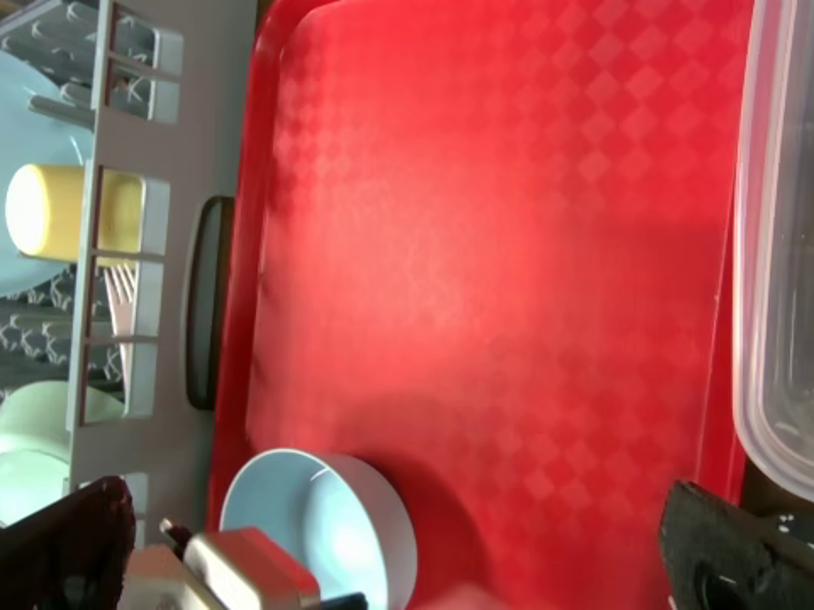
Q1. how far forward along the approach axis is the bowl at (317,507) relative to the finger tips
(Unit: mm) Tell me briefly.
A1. 174 mm ahead.

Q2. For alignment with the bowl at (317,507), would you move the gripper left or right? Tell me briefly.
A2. Left, as far as I can tell.

